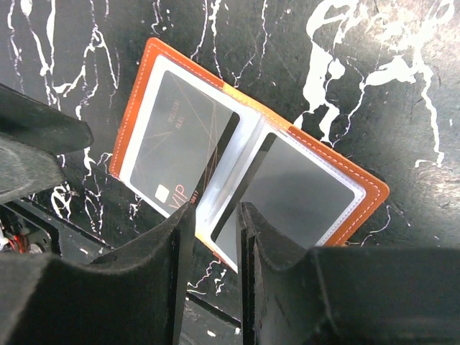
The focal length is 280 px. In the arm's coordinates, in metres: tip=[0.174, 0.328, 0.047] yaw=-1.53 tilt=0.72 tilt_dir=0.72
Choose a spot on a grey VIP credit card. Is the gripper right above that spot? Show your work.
Grey VIP credit card: pixel (180, 144)
Where the gripper would land: (234, 192)
Offset right in the picture: about -0.036 m
Offset up in the picture: about 0.025 m
Picture right, in the arm's axes = (cos(yaw), sin(yaw)) = (cos(-1.53), sin(-1.53)) = (0.041, -0.999)
Picture up, in the arm's axes = (-sin(yaw), cos(yaw)) = (0.999, 0.041)
Move = offset right * picture right + offset up * picture up = -0.036 * (0.041, -0.999) + 0.025 * (0.999, 0.041) = (0.023, 0.037) m
Target = tip + move = (0.174, 0.328) + (0.023, 0.037) = (0.197, 0.365) m
Distance to move = sqrt(0.023^2 + 0.037^2) = 0.044 m
Lined up (within 0.02 m)? 0.044 >= 0.02, so no
